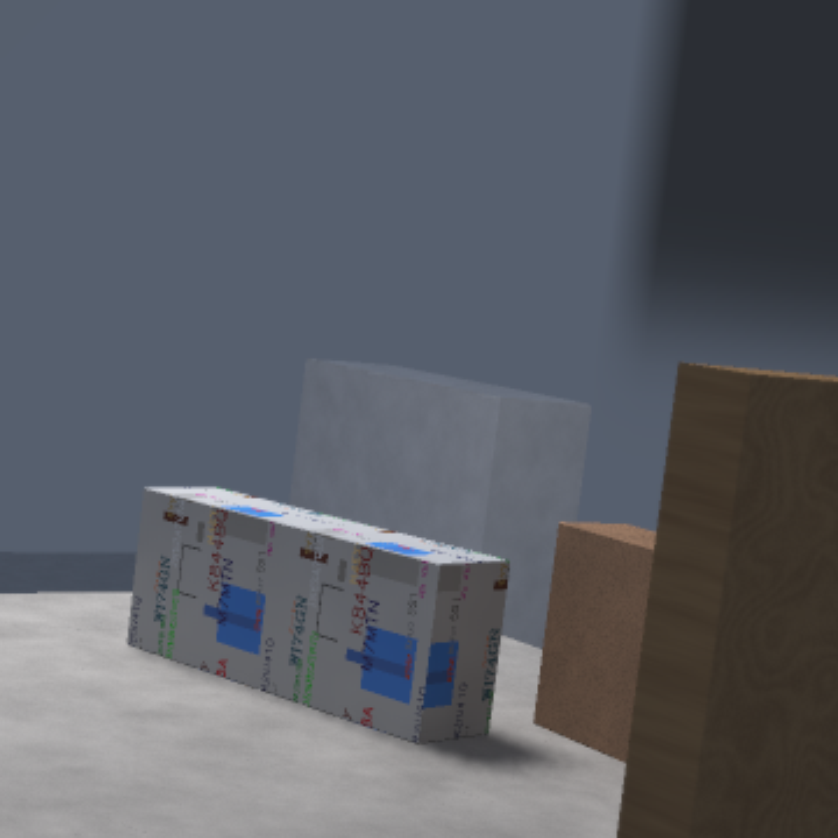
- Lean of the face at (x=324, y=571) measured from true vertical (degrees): 0
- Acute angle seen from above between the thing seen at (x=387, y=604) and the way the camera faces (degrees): 48
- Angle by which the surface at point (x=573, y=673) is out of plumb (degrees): 0
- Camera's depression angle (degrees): 5
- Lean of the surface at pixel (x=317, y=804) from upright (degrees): 90
